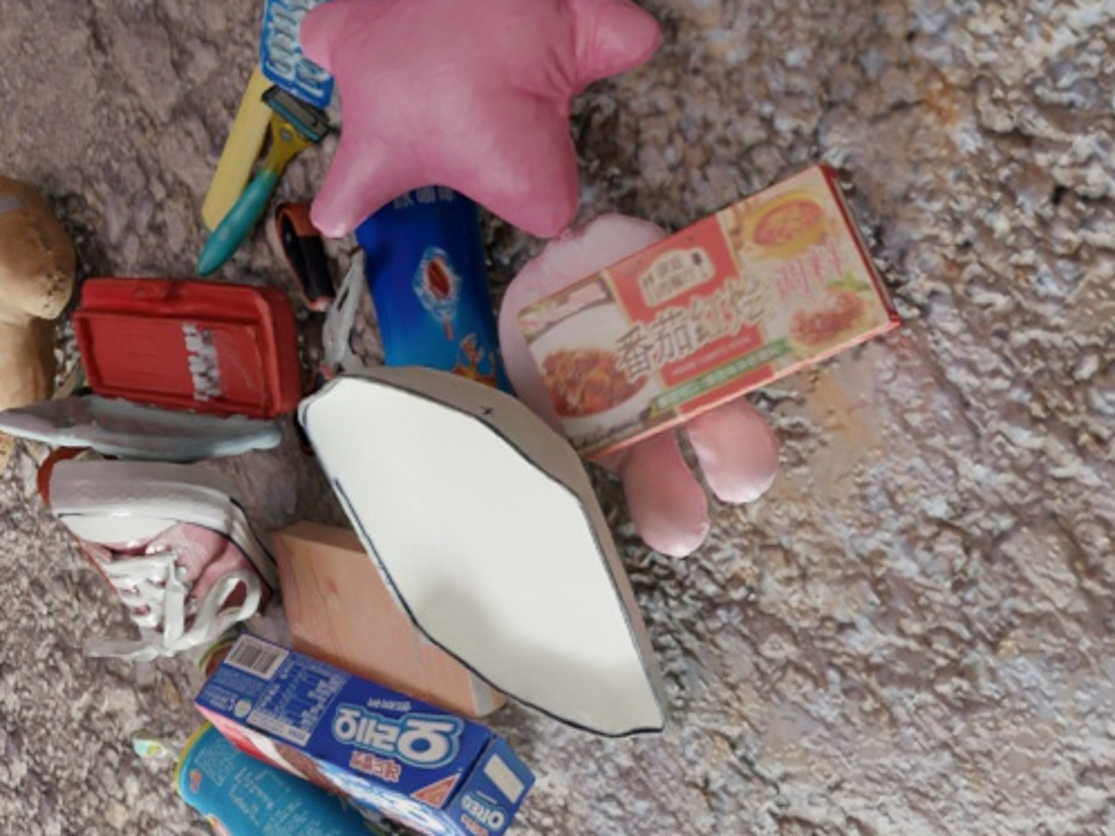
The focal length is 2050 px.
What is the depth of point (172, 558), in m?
1.11
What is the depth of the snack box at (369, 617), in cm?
114.9
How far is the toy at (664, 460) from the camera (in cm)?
95.4
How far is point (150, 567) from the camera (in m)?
1.28
